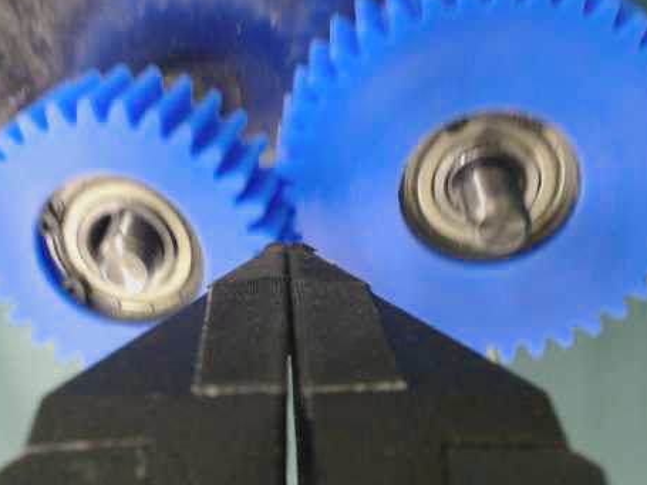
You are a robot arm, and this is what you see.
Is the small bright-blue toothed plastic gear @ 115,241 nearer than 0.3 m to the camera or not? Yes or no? yes
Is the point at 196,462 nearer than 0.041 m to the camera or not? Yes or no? no
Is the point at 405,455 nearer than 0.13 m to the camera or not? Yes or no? yes
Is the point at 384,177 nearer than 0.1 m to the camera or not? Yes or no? no
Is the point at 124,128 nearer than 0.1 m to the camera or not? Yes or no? no
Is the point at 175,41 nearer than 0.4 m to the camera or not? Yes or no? yes
